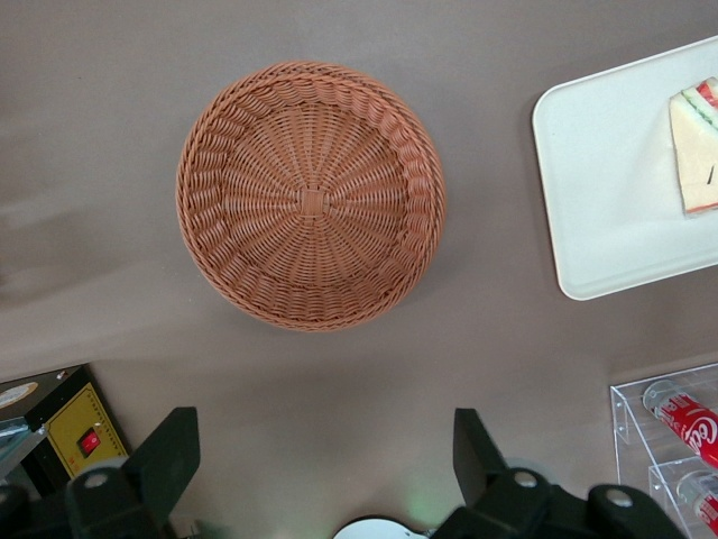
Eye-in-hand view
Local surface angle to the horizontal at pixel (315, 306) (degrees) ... 57
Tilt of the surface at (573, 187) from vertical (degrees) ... 89
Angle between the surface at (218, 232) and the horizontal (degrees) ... 56
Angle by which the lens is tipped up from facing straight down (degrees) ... 18
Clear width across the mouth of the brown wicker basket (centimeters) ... 27
